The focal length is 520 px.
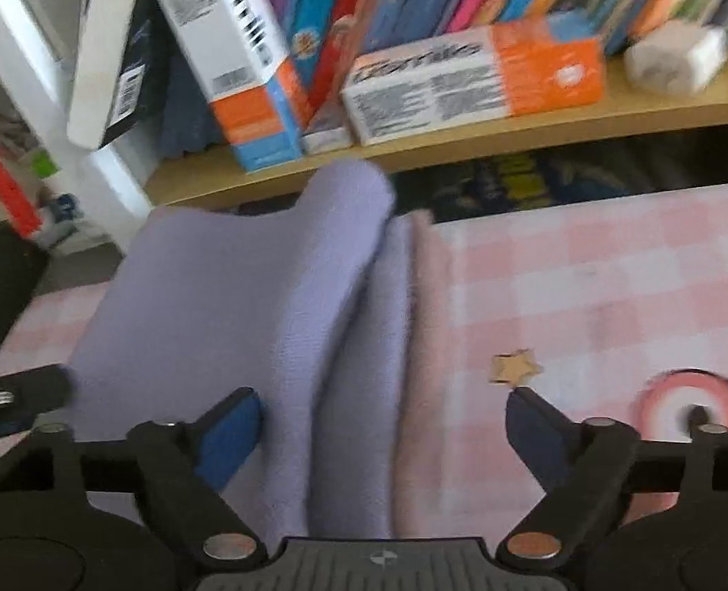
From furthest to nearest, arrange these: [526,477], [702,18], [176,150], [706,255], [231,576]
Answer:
[176,150], [702,18], [706,255], [526,477], [231,576]

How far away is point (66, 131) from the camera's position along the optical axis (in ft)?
0.873

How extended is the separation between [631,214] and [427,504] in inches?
6.83

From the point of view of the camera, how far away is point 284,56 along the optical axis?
0.303 meters

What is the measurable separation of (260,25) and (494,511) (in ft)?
0.923

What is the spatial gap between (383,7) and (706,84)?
0.644ft

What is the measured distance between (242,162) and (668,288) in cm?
25.8

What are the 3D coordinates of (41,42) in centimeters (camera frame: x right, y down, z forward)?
(-20.6, -15.7, 25.2)

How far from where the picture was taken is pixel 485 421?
0.637 ft

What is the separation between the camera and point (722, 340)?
173 mm

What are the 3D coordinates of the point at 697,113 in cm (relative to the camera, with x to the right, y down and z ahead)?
(17.9, -9.7, 22.4)

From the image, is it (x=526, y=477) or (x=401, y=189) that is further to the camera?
(x=401, y=189)

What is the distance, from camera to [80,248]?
0.468 m

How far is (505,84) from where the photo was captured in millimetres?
252

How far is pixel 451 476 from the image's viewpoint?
0.183 m

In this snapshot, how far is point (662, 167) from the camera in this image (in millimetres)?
349

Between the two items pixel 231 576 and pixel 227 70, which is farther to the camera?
pixel 227 70

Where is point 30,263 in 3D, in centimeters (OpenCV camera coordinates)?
(-34.3, -2.9, 45.1)

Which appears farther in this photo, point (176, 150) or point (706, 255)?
point (176, 150)

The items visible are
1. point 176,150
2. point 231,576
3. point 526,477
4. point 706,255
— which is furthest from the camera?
point 176,150

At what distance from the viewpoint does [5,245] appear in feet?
1.402

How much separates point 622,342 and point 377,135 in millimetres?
177

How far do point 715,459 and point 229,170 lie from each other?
0.333m
